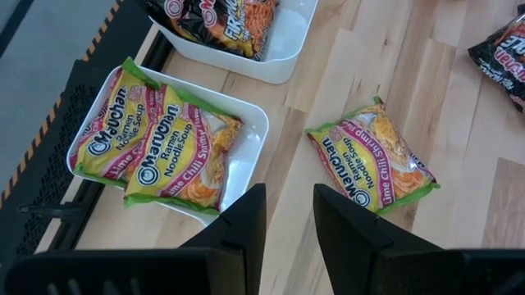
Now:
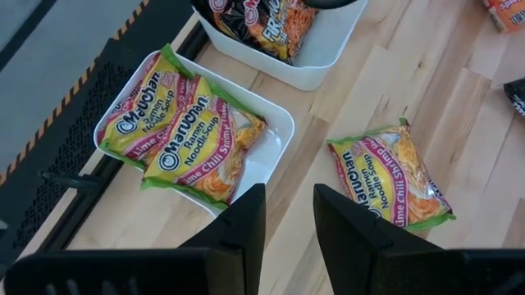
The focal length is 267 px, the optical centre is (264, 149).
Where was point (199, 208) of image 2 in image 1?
[188, 217]
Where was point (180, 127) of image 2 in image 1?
[154, 139]
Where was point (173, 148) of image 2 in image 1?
[150, 162]
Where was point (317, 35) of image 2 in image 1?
[281, 27]
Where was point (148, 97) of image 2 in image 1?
[117, 114]
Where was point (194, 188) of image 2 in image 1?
[179, 198]
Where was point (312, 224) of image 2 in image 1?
[303, 215]
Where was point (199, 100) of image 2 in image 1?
[169, 109]
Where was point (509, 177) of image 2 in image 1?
[486, 138]
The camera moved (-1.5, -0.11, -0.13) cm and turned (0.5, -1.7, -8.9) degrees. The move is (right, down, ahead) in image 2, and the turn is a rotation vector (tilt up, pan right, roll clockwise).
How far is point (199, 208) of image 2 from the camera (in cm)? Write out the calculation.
Match in image 1: (188, 217)
Lens distortion: small
Without the rotation = (188, 217) rotated by (-0.5, 1.7, 8.9) degrees = (187, 207)
Disparity in x = 187 - 199 = -12 px
Pixels from centre = 187 - 264 = -77 px
Depth = (focal length × move right - pixels from centre × move ahead) / disparity = (267 × (-1.5) - (-77) × (-0.13)) / (-12) = (-400.5 - 10.01) / (-12) = -410.51 / (-12) = 34.2 cm
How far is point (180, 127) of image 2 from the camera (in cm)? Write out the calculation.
Match in image 1: (154, 139)
Lens distortion: small
Without the rotation = (154, 139) rotated by (-0.5, 1.7, 8.9) degrees = (166, 125)
Disparity in x = 166 - 180 = -14 px
Pixels from centre = 166 - 264 = -98 px
Depth = (focal length × move right - pixels from centre × move ahead) / disparity = (267 × (-1.5) - (-98) × (-0.13)) / (-14) = (-400.5 - 12.74) / (-14) = -413.24 / (-14) = 29.5 cm
